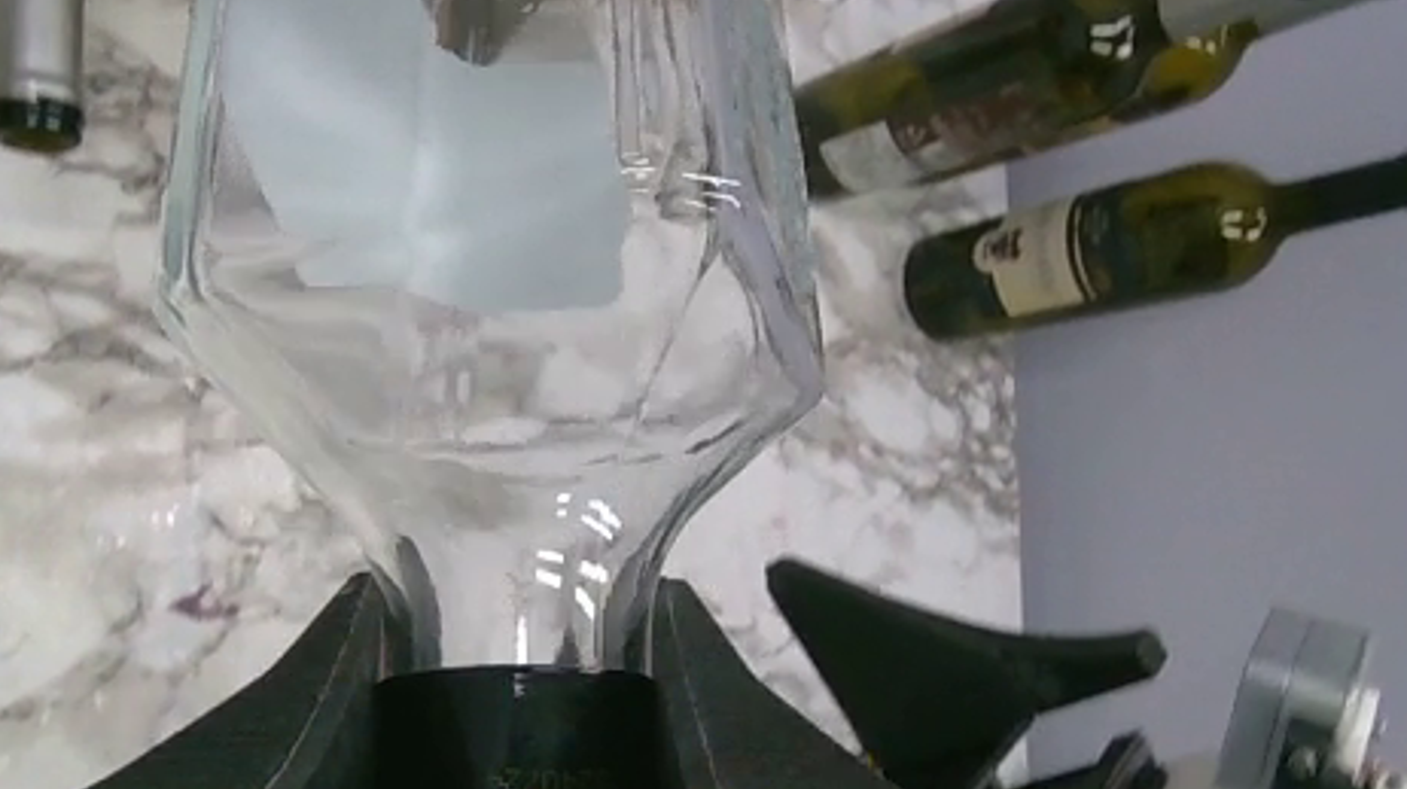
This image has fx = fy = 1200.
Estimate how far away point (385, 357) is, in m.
0.12
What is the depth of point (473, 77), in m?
0.13
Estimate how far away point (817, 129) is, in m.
0.68
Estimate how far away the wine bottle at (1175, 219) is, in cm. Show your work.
Physical size: about 6.7 cm
Opposite edges: (1166, 173), (1190, 293)
Size in the image = sqrt((1190 - 1166)^2 + (293 - 173)^2) = 122 px
Distance = focal length * physical size / size in the image = 1200 * 6.7 / 122 = 65.9 cm
